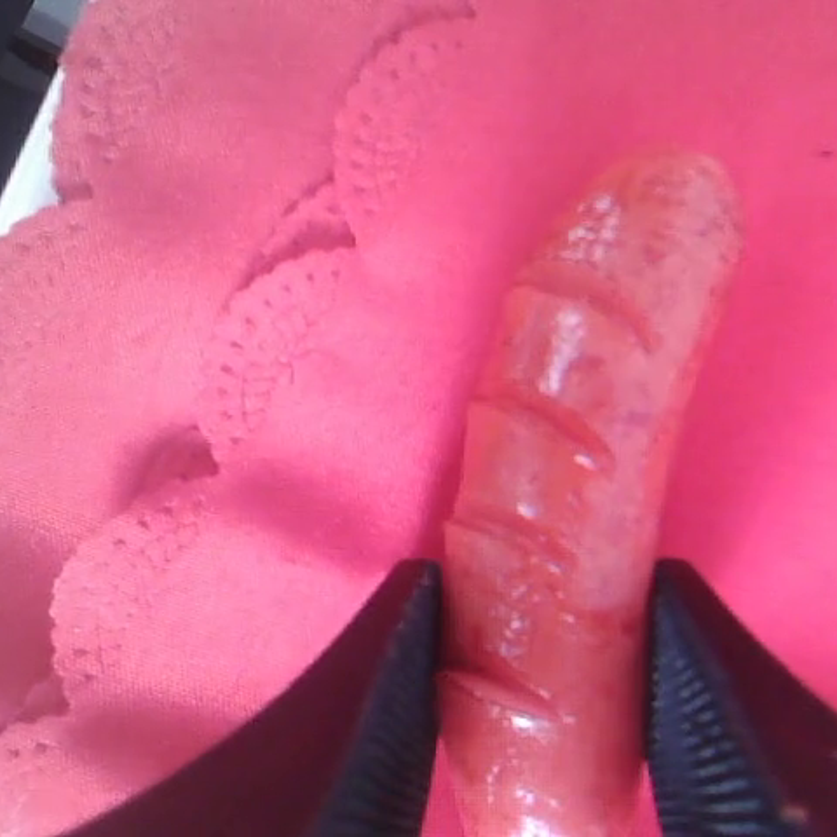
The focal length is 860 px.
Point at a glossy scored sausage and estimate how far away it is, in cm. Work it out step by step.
Location: (612, 313)
Endpoints: (463, 473), (660, 509)
Apparent size = √((660 − 463)² + (509 − 473)²) = 200 px
Physical size ≈ 2.5 cm
Distance = focal length × physical size / apparent size = 860 × 2.5 / 200 = 10.8 cm
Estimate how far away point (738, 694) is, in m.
0.079
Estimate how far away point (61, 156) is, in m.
0.117
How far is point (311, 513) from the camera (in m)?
0.121
